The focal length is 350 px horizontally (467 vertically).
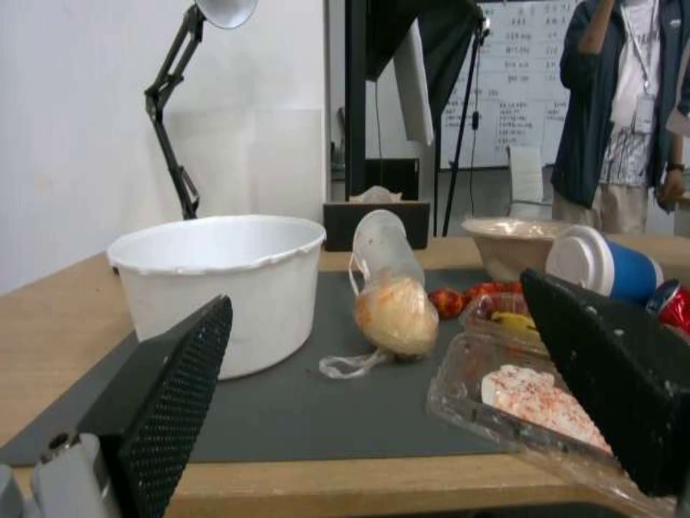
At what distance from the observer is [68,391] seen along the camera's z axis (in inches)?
11.98

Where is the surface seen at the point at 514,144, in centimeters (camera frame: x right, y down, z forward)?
(125.0, -66.0, 259.2)

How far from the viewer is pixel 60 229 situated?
0.816 meters

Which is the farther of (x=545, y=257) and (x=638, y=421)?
(x=545, y=257)

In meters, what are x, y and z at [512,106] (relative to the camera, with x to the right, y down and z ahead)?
(1.209, -0.862, 2.547)

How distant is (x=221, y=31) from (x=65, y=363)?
1.986 ft

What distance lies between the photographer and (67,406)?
0.937ft

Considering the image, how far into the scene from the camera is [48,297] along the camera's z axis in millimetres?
511

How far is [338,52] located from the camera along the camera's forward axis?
2.366 metres

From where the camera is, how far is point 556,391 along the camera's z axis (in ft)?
0.879

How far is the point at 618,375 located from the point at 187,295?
27.9 centimetres

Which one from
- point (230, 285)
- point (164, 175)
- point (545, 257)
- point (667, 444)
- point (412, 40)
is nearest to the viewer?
point (667, 444)

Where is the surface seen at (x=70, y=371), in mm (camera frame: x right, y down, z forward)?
(-266, 78, 335)

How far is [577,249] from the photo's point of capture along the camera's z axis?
414 mm

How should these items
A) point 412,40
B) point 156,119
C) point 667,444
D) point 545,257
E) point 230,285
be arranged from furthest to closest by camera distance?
point 412,40
point 156,119
point 545,257
point 230,285
point 667,444

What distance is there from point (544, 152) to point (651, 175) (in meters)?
1.236

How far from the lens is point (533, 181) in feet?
7.504

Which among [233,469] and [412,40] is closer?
[233,469]

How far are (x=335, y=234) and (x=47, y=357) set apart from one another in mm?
480

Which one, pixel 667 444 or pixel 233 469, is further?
pixel 233 469

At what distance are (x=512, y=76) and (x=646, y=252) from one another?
7.109ft

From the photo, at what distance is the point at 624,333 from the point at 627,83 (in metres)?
1.756

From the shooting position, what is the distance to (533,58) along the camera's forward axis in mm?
2494
